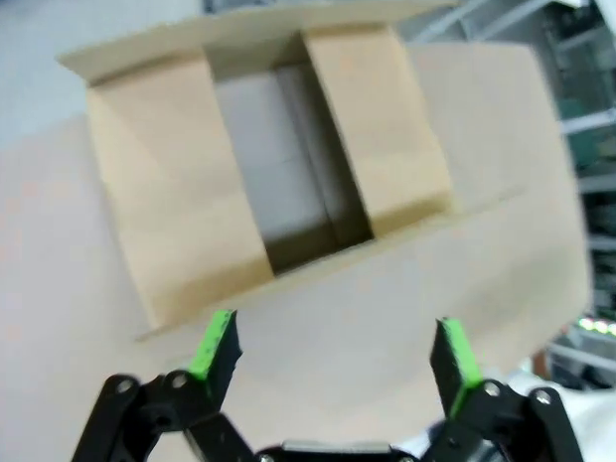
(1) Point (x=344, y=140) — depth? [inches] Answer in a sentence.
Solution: The distance from the camera to point (x=344, y=140) is 14.3 inches.
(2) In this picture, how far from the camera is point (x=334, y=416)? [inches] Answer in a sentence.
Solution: The camera depth at point (x=334, y=416) is 18.6 inches.
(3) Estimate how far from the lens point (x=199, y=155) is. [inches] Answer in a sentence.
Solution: As far as I can tell, point (x=199, y=155) is 12.7 inches from the camera.
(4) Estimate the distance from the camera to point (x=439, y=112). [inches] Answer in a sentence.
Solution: From the viewpoint of this photo, point (x=439, y=112) is 20.6 inches away.
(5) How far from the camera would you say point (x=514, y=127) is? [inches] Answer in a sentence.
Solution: Point (x=514, y=127) sits 22.5 inches from the camera.
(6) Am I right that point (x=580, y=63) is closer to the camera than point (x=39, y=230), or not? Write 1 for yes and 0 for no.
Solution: 0
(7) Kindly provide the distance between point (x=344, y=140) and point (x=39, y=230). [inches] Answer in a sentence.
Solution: distance from point (x=344, y=140) to point (x=39, y=230) is roughly 15.1 inches
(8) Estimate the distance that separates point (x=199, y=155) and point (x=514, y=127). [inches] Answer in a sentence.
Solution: The straight-line distance between point (x=199, y=155) and point (x=514, y=127) is 21.9 inches.
